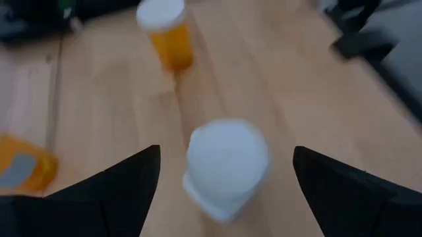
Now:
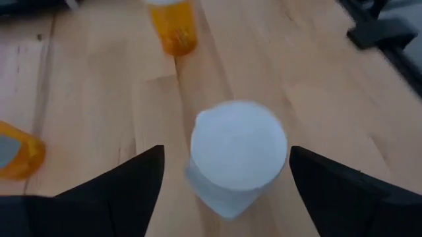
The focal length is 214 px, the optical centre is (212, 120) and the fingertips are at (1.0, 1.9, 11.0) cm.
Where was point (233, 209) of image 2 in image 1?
[226, 212]
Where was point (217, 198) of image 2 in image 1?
[212, 202]
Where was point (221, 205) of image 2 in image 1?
[216, 208]
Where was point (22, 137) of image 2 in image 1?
[38, 154]
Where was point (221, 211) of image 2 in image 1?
[216, 215]
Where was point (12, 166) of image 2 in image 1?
[30, 180]
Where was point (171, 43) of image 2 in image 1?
[169, 62]
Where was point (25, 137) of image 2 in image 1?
[40, 154]
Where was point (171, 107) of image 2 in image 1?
[171, 121]
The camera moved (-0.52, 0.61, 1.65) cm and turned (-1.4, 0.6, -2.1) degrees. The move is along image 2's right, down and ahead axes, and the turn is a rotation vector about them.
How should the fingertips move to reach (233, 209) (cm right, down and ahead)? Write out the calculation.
Same point in image 1: (226, 212)
Lens distortion: small
With the camera's turn undone = (226, 212) rotated by (1.4, -0.6, 2.1) degrees = (220, 206)
Shift in x = 220 - 233 = -13 px
Pixels from centre = 220 - 212 = 8 px
Depth = (focal length × move right - pixels from centre × move ahead) / shift = (214 × (-0.52) - 8 × 1.65) / (-13) = (-111.28 - 13.2) / (-13) = -124.48 / (-13) = 9.6 cm
Right of the camera = (x - centre x) × depth / focal length = (233 - 212) × 9.6 / 214 = 0.9 cm
Down from the camera = (y - centre y) × depth / focal length = (209 - 120) × 9.6 / 214 = 4.0 cm
Offset = (right, down, depth) - fingertips = (0.9, 4.0, 9.6) - (1.0, 1.9, 11.0) = (-0.1, 2.1, -1.4) cm
Between the fingers? maybe
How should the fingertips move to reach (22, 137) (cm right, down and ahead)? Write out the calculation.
Same point in image 1: (38, 154)
Lens distortion: small, but there's too little parallax to triangulate reliably
Estimated depth ≈ 16.6 cm
Right of the camera ≈ -14.9 cm
Down from the camera ≈ 1.3 cm
Offset = (right, down, depth) - fingertips = (-14.9, 1.3, 16.6) - (1.0, 1.9, 11.0) = (-15.9, -0.6, 5.6) cm
Between the fingers? no
